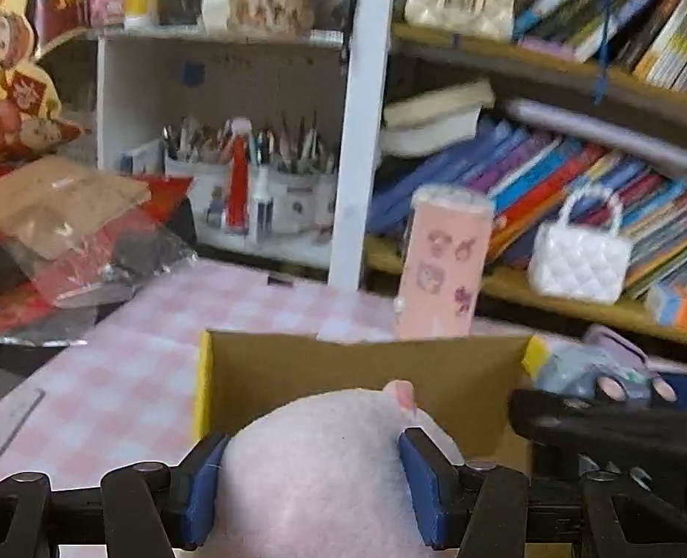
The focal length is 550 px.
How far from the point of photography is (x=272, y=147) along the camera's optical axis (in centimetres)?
85.6

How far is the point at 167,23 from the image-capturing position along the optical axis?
2.355 feet

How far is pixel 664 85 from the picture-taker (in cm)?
53.8

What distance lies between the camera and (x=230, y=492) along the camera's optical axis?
0.371 feet

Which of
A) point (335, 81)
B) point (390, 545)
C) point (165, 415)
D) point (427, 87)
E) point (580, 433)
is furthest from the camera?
point (335, 81)

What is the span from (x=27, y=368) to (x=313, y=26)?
20.80 inches

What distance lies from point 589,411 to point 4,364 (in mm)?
549

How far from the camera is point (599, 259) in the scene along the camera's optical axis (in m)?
0.63

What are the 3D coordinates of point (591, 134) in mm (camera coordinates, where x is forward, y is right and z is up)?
(615, 305, 179)

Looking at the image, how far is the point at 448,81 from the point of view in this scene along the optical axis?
68.5 cm

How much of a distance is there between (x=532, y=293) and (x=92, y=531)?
2.088 ft

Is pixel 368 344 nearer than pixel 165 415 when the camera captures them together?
Yes

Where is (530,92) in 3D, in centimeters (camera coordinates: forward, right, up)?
(65.4, 24.1, 24.1)

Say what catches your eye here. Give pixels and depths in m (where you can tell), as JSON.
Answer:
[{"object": "clear ruler", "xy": [3, 435]}, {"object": "pink plush", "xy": [317, 493], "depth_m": 0.108}]

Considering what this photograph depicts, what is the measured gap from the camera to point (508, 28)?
0.55 m

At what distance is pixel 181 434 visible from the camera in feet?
1.36

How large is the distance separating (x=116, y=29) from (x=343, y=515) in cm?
80.3

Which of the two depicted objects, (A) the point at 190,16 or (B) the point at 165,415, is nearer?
(B) the point at 165,415
